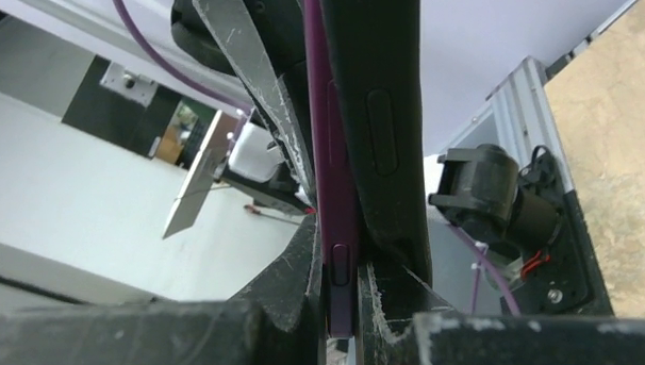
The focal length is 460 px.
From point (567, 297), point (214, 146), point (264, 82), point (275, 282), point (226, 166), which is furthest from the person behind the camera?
point (214, 146)

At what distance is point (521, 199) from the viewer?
0.476 meters

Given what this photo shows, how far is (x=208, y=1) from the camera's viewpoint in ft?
0.679

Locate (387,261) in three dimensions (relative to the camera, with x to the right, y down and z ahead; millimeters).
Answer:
(14, 17, 99)

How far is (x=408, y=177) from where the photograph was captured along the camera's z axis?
80mm

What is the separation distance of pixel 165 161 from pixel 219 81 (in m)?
2.451

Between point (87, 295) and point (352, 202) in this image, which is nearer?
point (352, 202)

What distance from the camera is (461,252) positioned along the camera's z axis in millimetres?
641

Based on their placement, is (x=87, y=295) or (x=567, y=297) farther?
(x=87, y=295)

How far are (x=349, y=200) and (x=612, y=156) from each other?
48.9cm

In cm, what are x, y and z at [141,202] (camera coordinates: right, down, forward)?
(-107.8, 11.8, 281.2)

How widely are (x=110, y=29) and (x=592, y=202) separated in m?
0.705

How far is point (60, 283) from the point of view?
2541 millimetres

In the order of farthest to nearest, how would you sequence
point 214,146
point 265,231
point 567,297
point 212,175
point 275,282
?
point 265,231, point 212,175, point 214,146, point 567,297, point 275,282

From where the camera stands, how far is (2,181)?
2518 mm

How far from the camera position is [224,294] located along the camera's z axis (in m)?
2.754

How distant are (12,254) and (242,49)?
2723 mm

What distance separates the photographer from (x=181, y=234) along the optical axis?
2.822m

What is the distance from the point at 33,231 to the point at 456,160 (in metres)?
2.580

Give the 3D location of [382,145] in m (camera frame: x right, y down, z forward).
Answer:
(0.010, -0.006, 0.075)

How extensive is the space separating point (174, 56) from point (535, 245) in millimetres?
595

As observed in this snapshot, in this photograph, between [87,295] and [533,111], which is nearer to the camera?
[533,111]

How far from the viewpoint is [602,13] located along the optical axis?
0.598 m
